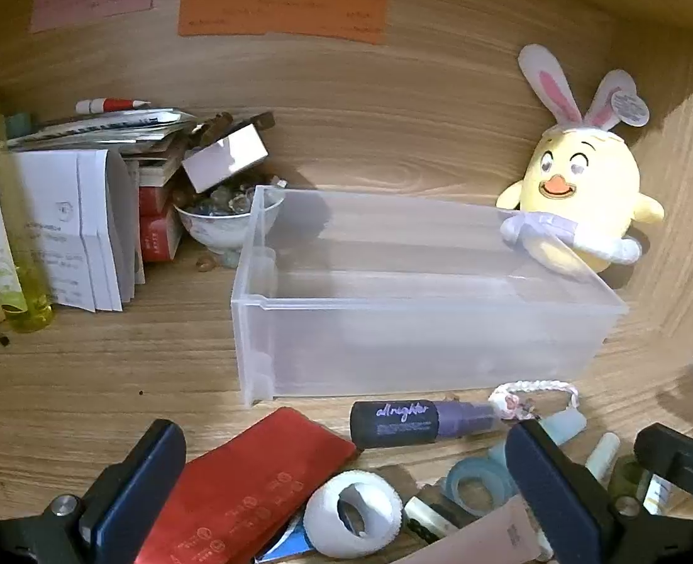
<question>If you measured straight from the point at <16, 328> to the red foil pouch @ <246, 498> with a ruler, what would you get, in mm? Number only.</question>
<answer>251</answer>
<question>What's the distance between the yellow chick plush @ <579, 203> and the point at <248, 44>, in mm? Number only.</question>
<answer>373</answer>
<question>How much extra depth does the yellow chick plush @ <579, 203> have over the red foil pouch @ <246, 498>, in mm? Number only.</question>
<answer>196</answer>
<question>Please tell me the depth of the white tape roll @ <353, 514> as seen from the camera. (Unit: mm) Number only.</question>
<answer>152</answer>
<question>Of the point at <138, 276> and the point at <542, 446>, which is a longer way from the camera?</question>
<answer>point at <138, 276></answer>
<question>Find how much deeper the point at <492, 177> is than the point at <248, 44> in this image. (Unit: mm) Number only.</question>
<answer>135</answer>
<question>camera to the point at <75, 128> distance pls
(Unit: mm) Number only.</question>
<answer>243</answer>
